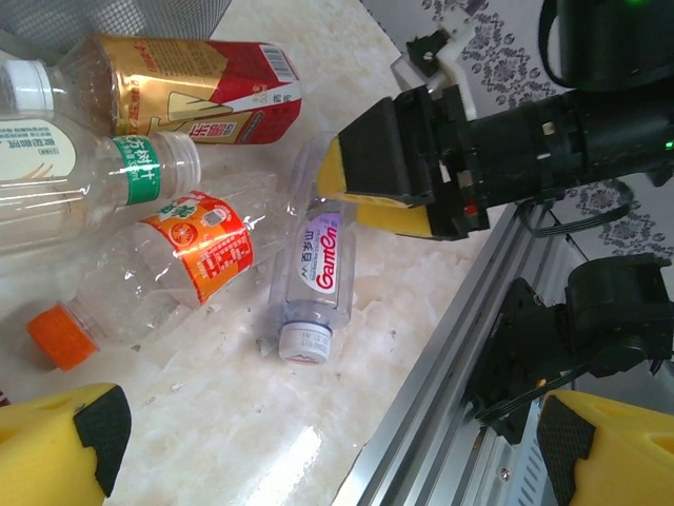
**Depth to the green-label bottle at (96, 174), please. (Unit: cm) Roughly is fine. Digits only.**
21

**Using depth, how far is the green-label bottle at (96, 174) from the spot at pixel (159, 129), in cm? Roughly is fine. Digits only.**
6

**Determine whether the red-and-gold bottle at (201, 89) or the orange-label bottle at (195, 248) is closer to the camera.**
orange-label bottle

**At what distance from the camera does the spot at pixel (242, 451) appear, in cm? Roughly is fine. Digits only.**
24

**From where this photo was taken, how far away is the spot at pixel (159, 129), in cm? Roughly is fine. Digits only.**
26

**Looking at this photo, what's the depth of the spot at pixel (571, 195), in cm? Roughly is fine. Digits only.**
63

